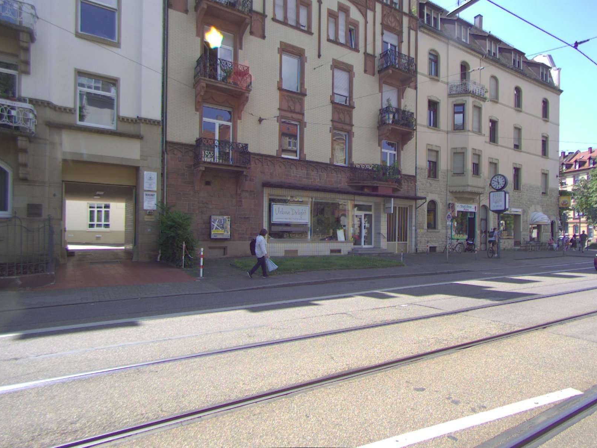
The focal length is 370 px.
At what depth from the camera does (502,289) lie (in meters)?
9.60

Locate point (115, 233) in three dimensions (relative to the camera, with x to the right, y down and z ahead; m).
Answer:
(-17.36, 0.87, 35.53)

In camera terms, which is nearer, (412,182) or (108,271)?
(108,271)

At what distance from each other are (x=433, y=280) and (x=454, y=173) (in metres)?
17.5

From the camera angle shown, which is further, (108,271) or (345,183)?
(345,183)

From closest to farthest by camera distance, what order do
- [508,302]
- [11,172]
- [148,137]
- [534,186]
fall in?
[508,302] → [11,172] → [148,137] → [534,186]

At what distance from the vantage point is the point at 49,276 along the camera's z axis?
966 centimetres

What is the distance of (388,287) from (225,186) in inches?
414

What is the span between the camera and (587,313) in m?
6.78

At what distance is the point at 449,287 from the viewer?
996 cm

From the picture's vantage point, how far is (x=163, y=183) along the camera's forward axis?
53.7ft

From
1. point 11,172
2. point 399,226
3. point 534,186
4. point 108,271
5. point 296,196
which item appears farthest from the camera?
point 534,186

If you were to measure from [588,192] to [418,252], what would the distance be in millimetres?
38691

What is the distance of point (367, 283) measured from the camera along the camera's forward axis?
10723 millimetres

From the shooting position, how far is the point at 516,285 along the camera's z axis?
10300 mm

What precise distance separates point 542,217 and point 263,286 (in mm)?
32176

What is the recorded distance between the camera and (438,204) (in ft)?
86.5

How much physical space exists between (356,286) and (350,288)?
377 millimetres

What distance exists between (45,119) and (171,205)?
5385 millimetres

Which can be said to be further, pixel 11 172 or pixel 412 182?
pixel 412 182

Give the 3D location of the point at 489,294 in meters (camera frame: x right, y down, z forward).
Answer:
(4.63, 1.62, 8.73)

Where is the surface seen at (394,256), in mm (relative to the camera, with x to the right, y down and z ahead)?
(5283, 1692, 19892)

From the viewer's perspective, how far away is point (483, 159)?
2951 cm
